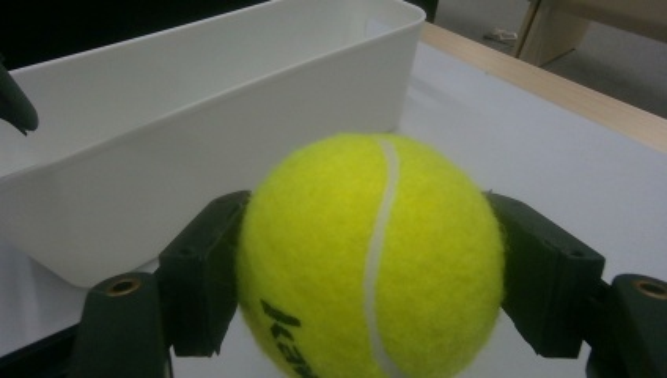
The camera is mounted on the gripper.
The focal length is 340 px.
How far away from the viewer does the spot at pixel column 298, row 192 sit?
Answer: Approx. 7.2 cm
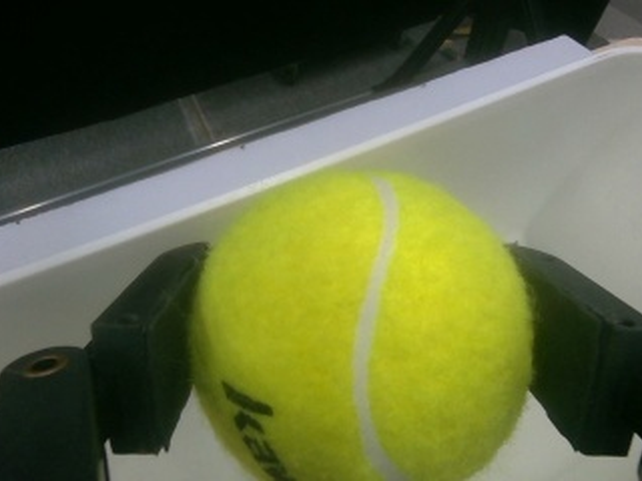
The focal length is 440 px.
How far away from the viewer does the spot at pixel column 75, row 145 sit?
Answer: Approx. 120.1 cm
